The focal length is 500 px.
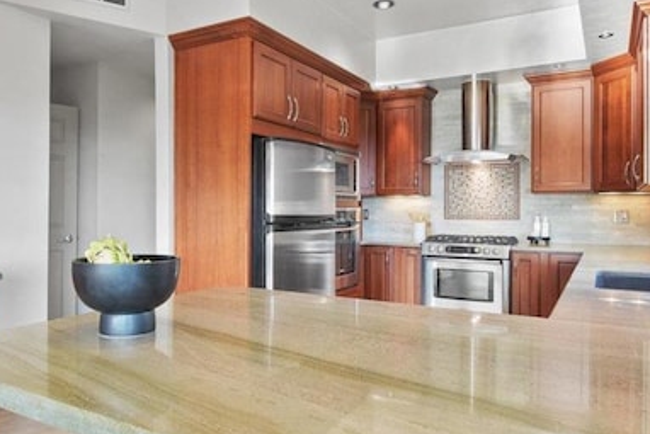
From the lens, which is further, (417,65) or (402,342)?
(417,65)

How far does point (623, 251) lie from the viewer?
13.3 ft

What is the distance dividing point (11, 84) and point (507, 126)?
4.16 meters

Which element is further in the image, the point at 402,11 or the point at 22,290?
the point at 402,11

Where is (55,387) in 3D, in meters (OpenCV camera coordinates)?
(-0.45, 0.28, 0.84)

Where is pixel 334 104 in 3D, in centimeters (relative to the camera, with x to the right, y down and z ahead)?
(7, -94, 414)

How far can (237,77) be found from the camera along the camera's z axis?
311 cm

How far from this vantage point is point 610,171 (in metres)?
3.85

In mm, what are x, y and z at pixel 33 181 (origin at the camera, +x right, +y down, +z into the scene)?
(-1803, -226, 3064)

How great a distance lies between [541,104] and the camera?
443 centimetres

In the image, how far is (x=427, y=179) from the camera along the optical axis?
521 cm

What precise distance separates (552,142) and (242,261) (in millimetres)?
2972

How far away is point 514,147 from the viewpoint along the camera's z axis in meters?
4.91

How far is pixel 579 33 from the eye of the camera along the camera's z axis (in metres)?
4.05

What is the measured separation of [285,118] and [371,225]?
237 centimetres

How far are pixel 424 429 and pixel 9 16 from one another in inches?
130

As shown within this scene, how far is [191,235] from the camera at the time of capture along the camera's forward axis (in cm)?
330

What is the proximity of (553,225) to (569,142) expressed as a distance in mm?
811

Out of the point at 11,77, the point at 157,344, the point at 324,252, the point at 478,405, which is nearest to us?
the point at 478,405

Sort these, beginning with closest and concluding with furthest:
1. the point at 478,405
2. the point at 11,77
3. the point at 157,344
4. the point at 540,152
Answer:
the point at 478,405 < the point at 157,344 < the point at 11,77 < the point at 540,152

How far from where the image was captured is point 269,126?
3284 millimetres

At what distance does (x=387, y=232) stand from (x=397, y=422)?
15.6ft

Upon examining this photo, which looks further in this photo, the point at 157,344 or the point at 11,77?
the point at 11,77
